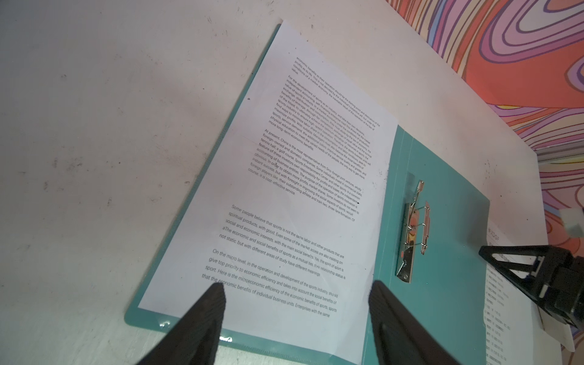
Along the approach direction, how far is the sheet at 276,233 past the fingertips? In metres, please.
0.10

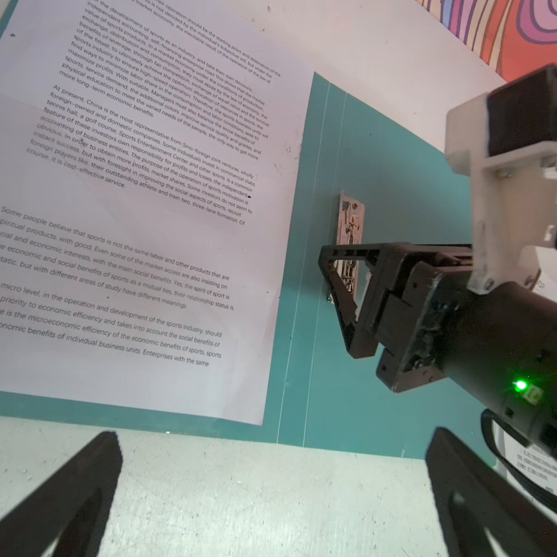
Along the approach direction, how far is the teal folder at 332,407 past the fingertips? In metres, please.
0.11

